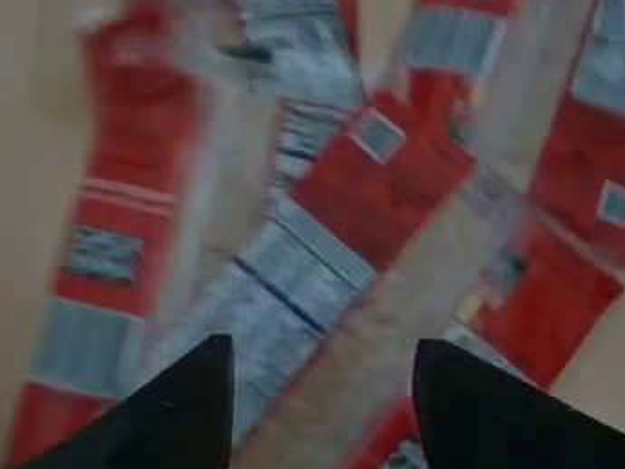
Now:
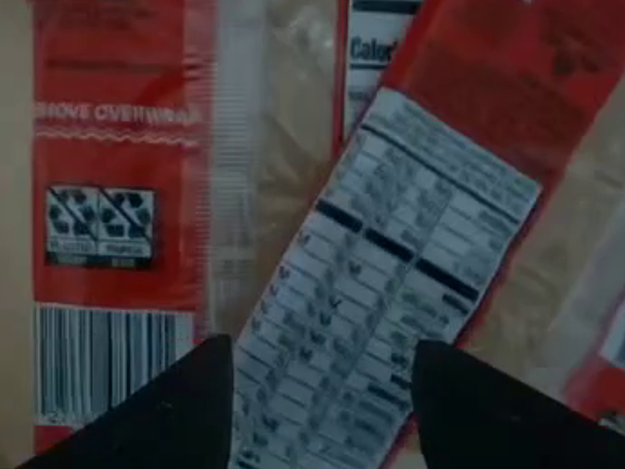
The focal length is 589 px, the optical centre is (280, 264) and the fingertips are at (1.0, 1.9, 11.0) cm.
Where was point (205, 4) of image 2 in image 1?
[194, 138]
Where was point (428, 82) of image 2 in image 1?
[314, 199]
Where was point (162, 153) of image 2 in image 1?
[151, 218]
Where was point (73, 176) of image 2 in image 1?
[95, 222]
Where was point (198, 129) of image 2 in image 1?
[174, 207]
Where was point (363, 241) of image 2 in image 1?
[257, 284]
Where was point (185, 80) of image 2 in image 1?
[173, 178]
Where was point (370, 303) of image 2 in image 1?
[255, 323]
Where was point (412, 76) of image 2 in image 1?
[305, 194]
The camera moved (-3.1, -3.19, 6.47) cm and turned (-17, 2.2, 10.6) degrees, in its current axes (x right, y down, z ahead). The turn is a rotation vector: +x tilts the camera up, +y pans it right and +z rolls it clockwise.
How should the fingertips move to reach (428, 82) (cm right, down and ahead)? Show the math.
Match in image 1: (314, 199)
Lens distortion: small
Without the rotation = (314, 199) rotated by (17, -2.2, -10.6) degrees = (263, 8)
Disparity in x = 263 - 428 = -165 px
Pixels from centre = 263 - 280 = -17 px
Depth = (focal length * move right - pixels from centre * move ahead) / disparity = (589 * (-3.1) - (-17) * 6.47) / (-165) = (-1825.9 - (-109.99)) / (-165) = -1715.91 / (-165) = 10.4 cm
Right of the camera = (x - centre x) * depth / focal length = (428 - 280) * 10.4 / 589 = 2.6 cm
Down from the camera = (y - centre y) * depth / focal length = (82 - 264) * 10.4 / 589 = -3.2 cm
From the fingertips = (right, down, depth) - fingertips = (2.6, -3.2, 10.4) - (1.0, 1.9, 11.0) = (1.6, -5.1, -0.6) cm
Would closing now pinch that exact spot? no
